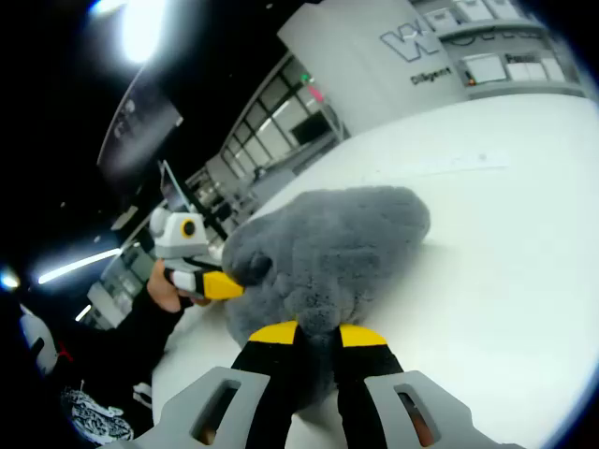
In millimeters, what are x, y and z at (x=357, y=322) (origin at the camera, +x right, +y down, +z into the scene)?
(34, 68, 138)

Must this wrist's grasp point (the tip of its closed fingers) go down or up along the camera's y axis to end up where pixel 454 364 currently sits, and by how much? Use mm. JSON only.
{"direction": "down", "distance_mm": 20}

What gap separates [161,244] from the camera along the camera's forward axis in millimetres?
218

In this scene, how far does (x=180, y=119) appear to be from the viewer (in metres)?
0.440

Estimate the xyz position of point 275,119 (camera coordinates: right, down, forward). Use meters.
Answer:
(-0.830, -2.534, 3.813)

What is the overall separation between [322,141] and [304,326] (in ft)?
8.421

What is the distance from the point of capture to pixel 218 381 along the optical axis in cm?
5.2

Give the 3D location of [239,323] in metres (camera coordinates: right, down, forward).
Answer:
(-0.063, 0.076, 0.147)

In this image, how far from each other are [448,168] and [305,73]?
3.680 meters

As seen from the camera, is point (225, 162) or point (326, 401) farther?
point (225, 162)

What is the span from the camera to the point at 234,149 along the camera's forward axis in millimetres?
5317

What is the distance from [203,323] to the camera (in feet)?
0.912

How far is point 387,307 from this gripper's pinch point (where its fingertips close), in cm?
4.7

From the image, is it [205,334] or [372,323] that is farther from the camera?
[205,334]

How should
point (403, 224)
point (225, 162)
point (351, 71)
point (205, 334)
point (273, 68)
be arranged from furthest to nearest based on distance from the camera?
1. point (225, 162)
2. point (273, 68)
3. point (351, 71)
4. point (205, 334)
5. point (403, 224)

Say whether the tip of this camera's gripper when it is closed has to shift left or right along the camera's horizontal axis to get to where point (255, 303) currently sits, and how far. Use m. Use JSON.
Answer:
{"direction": "left", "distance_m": 0.057}

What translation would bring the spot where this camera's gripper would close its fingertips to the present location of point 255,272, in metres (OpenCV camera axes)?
(-0.059, -0.022, 0.031)

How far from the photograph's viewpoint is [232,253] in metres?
0.171

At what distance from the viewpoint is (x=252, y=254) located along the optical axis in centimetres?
15.9

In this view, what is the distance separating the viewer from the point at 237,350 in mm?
184

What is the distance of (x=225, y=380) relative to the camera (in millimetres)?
53

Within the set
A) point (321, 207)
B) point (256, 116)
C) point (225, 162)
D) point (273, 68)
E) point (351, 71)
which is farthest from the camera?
point (225, 162)

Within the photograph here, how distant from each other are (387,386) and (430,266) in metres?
0.114

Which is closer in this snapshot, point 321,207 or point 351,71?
point 321,207

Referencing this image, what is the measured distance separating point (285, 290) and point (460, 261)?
0.134m

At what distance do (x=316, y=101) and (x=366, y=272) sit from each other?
275.9 centimetres

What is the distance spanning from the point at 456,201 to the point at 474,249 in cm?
7.5
